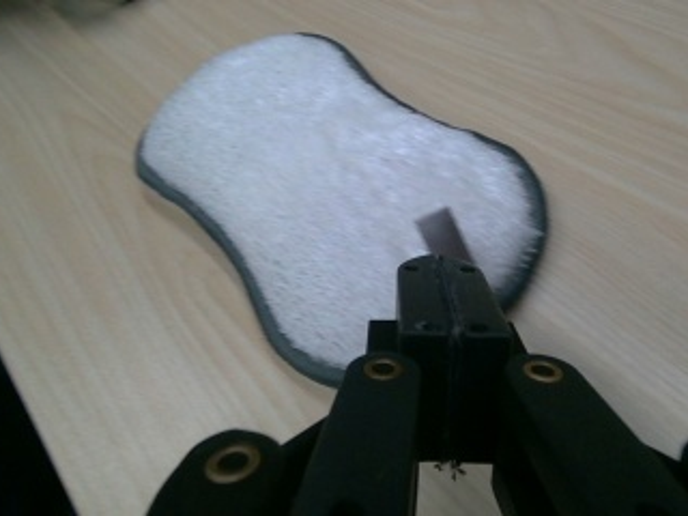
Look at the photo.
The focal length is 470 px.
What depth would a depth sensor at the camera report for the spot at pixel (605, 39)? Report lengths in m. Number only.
0.185

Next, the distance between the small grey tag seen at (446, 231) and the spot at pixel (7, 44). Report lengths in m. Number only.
0.296

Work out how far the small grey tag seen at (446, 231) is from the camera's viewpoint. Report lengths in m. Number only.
0.147

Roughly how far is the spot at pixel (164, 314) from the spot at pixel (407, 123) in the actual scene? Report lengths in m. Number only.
0.111

